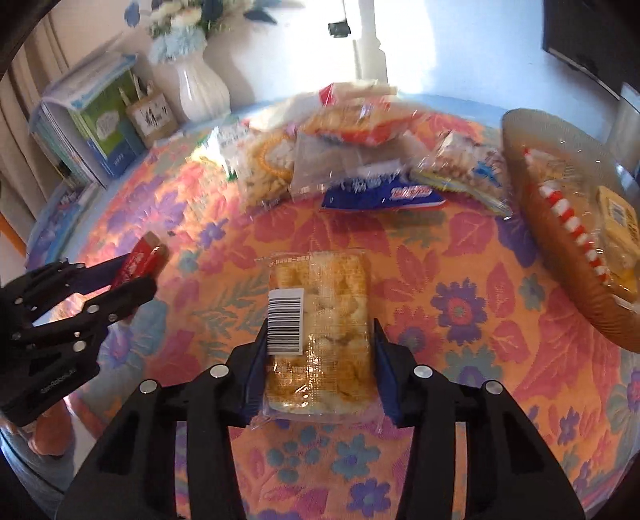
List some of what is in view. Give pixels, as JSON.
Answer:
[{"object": "clear cracker packet", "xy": [320, 316]}]

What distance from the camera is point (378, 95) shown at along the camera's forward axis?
169 millimetres

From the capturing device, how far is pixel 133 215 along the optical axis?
261 mm

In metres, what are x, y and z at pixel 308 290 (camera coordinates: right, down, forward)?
(-0.006, 0.012, 0.115)

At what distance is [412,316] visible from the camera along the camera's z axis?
144 mm

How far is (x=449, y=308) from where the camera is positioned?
14.1 cm

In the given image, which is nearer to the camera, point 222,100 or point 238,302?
point 238,302

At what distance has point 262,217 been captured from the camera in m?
0.21

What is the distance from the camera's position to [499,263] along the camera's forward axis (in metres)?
0.15

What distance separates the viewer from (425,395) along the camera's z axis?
66 mm

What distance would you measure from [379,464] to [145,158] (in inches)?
23.64

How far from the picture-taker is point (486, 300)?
138mm

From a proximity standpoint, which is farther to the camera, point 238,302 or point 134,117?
point 134,117

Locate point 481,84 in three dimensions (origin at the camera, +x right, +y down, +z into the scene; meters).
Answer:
(0.281, -0.314, 0.274)

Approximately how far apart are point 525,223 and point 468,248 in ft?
0.24

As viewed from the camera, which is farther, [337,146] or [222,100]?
[222,100]

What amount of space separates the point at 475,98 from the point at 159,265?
513mm

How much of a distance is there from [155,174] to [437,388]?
0.42 metres
